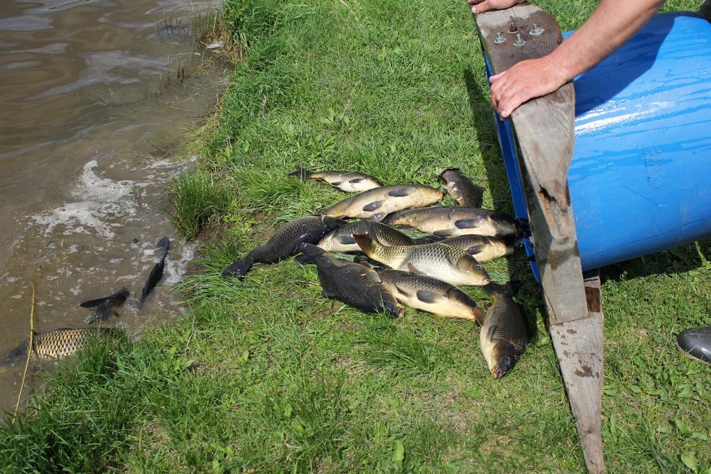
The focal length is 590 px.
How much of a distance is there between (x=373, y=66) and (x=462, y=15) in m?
1.71

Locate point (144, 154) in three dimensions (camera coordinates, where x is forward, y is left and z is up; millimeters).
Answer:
(6617, 2376, 926)

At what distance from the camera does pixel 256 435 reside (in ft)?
11.0

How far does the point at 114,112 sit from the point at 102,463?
548 cm

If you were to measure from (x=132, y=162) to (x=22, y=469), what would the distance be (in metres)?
4.04

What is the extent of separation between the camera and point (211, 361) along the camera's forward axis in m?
3.94

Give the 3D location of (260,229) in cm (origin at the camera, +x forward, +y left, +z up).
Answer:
(518, 84, 7)

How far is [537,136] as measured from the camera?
9.39 ft

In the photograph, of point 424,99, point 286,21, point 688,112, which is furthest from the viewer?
point 286,21

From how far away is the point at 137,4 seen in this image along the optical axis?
404 inches

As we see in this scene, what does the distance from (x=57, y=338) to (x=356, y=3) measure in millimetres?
5812

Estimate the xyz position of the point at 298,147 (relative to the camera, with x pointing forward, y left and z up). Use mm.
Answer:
(5852, 564, 895)

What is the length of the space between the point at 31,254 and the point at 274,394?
308 cm

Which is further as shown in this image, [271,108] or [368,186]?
[271,108]

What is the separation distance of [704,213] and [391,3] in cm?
555

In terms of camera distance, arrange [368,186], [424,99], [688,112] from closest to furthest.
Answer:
[688,112] < [368,186] < [424,99]

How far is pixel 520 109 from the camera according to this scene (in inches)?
118

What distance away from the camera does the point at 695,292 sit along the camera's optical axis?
4.06 m

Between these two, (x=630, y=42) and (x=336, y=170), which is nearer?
(x=630, y=42)

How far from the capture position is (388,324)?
3.96 meters

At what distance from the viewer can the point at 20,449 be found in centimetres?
315

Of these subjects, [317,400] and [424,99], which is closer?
[317,400]

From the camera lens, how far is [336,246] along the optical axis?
15.2 ft
